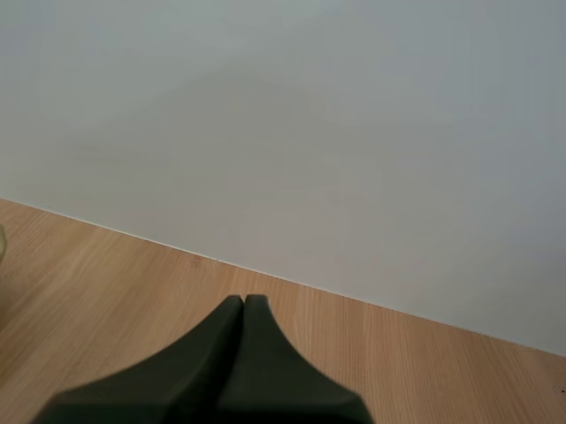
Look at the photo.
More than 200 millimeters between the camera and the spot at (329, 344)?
Yes
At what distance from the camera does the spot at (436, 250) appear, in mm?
376 millimeters
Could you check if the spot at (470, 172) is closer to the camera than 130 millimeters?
No
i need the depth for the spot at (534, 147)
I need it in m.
0.299 meters
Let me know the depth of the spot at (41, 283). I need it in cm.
34.9 centimeters
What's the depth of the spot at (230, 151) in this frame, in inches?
13.7 inches
